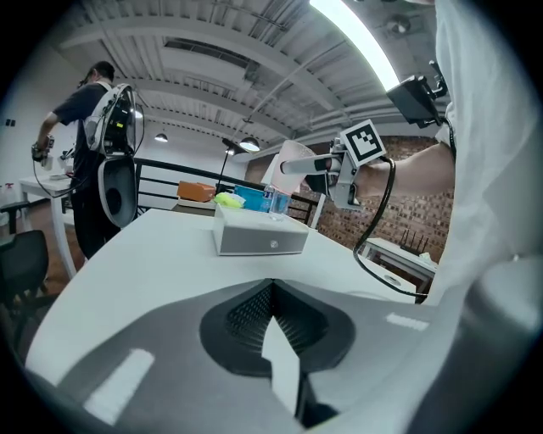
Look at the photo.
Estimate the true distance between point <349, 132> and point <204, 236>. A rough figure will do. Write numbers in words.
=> fifteen inches
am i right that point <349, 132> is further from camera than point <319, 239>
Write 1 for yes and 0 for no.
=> 0
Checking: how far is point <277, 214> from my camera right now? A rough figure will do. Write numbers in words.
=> sixteen inches
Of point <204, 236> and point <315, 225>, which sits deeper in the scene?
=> point <315, 225>
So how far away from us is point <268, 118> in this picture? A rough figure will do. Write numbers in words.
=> one hundred twenty inches
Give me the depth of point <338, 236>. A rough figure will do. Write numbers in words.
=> eighty-two inches
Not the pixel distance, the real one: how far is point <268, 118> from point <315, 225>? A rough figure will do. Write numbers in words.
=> one hundred twenty-three inches
